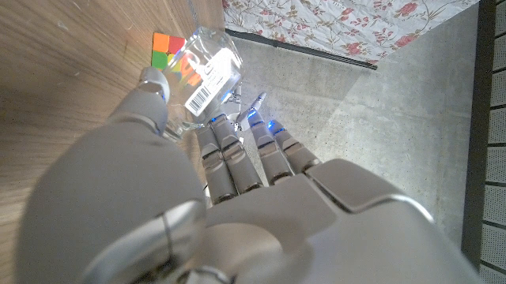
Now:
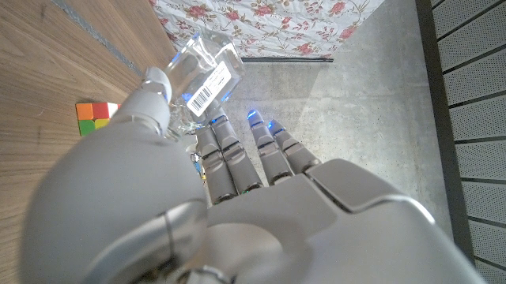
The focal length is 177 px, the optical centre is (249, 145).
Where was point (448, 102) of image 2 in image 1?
[488, 140]
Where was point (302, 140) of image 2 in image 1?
[327, 141]
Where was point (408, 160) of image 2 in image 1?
[430, 189]
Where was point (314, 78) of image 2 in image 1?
[352, 82]
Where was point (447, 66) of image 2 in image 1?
[498, 102]
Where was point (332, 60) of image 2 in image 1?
[376, 68]
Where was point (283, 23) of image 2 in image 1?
[343, 14]
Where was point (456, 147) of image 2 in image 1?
[486, 187]
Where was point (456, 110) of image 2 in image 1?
[496, 149]
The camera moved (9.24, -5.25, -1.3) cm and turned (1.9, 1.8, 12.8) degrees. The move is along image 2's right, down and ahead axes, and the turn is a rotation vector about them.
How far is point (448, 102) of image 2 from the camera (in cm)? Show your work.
In image 1: (488, 140)
Lens distortion: small
With the camera's turn undone = (488, 140) rotated by (-1.9, -1.8, -12.8) degrees = (466, 96)
Shift in x = 466 - 448 = 18 px
Pixels from centre = 466 - 249 = 217 px
Depth = (focal length * move right - pixels from centre * move ahead) / shift = (177 * 9.24 - 217 * (-1.3)) / 18 = (1635.48 - (-282.1)) / 18 = 1917.58 / 18 = 106.5 cm
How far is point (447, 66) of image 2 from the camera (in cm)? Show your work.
In image 1: (498, 102)
Lens distortion: small, but non-square pixels can throw off triangulation
Depth by eye: about 106.7 cm
